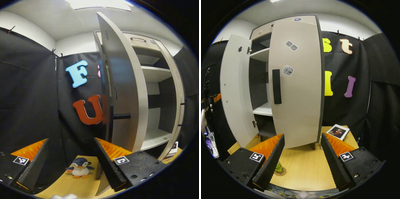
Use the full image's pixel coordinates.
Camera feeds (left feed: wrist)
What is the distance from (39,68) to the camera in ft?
2.185

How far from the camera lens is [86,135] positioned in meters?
0.930

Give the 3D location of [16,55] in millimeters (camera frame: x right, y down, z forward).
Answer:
(-588, -408, 371)

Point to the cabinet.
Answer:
[157,91]

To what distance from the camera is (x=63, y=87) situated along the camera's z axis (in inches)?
37.09

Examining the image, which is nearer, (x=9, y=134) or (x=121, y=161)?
(x=121, y=161)

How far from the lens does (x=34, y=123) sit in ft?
1.906

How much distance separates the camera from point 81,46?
49.43 inches

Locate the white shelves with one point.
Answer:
[155, 73]

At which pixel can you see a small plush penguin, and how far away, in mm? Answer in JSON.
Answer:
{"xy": [79, 168], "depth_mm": 426}

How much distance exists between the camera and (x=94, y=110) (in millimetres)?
929

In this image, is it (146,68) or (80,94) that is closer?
(146,68)

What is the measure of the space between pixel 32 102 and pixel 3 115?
0.292 metres

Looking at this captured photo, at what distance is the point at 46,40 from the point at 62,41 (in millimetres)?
335

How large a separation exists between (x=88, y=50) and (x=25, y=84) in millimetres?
1123

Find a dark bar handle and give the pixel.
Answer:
(121, 116)

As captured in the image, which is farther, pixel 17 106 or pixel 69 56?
pixel 69 56

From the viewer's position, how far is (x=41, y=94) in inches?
27.68

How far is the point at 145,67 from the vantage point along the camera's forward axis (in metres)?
0.361

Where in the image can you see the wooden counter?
[78,188]

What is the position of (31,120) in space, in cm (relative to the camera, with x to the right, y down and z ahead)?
(-53.5, 19.5, 55.2)

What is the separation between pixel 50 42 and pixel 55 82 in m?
1.115
